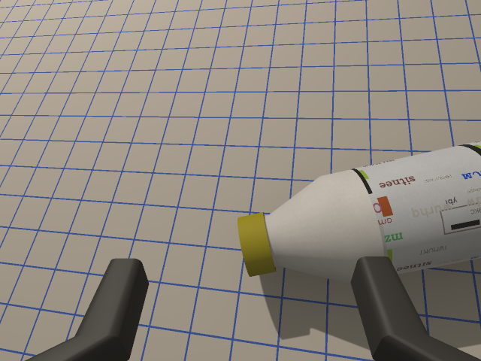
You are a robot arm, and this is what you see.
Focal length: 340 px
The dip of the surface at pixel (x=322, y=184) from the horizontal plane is 43°.
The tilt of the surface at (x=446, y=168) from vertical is 73°.
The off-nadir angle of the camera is 29°.
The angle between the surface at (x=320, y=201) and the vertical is 62°.
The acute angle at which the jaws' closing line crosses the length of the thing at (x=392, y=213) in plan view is 9°.
